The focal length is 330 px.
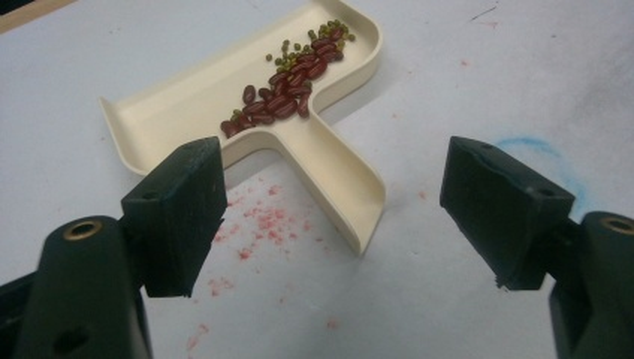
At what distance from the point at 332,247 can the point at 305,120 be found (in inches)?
3.23

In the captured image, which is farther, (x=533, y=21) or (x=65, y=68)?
(x=65, y=68)

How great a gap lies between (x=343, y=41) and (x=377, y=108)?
0.211 feet

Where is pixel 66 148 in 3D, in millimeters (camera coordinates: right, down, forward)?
(-169, -21, 217)

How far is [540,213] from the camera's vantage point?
72 mm

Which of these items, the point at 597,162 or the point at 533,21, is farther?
the point at 533,21

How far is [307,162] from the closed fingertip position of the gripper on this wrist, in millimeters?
76

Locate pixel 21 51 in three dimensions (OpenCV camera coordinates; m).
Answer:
(-0.261, -0.113, 0.285)

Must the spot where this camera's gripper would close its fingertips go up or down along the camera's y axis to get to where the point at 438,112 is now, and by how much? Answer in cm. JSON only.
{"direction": "up", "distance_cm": 3.4}

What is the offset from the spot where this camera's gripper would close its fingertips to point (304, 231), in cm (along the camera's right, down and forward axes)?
(-1.1, 3.0, 5.5)

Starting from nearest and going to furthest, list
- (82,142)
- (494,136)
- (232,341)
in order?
1. (232,341)
2. (494,136)
3. (82,142)

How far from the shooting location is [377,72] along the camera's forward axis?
21.1 cm

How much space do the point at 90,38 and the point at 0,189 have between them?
14.9 centimetres

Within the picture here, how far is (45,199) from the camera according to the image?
0.647 ft

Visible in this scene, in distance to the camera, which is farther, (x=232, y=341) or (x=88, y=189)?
(x=88, y=189)

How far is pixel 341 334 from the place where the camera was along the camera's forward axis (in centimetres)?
13.6

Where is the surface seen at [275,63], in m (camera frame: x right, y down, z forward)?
(-0.029, -0.081, 0.225)

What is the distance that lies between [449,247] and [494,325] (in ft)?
0.115

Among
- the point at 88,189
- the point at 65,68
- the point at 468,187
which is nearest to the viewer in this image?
the point at 468,187

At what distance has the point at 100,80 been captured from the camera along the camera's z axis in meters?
0.248

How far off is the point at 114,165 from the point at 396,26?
0.212 m

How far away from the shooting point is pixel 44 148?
8.65 inches

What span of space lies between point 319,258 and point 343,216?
0.90 inches

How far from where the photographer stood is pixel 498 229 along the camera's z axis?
0.277 ft

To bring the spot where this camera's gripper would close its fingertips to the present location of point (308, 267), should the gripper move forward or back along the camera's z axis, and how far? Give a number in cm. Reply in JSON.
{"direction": "forward", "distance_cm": 4.5}

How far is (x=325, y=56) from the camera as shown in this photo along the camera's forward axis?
0.719ft

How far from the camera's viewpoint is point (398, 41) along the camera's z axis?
22.3 centimetres
